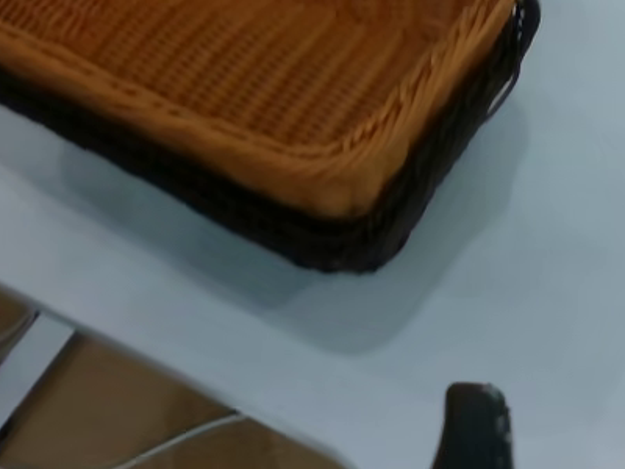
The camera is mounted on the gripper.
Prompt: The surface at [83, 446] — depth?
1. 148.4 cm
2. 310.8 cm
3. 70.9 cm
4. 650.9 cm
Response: 1

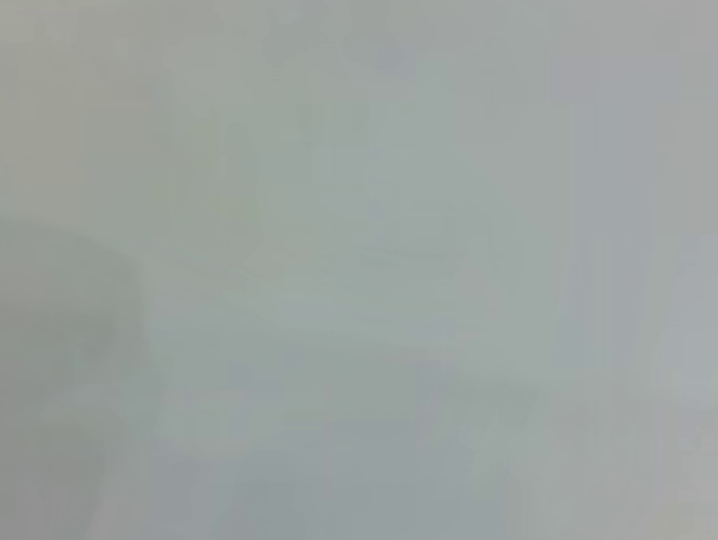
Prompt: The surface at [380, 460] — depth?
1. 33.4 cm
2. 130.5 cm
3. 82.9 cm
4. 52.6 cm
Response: 4

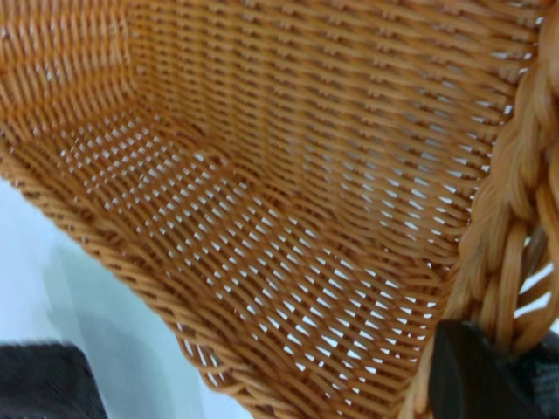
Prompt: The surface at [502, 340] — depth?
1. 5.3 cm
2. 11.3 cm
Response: 2

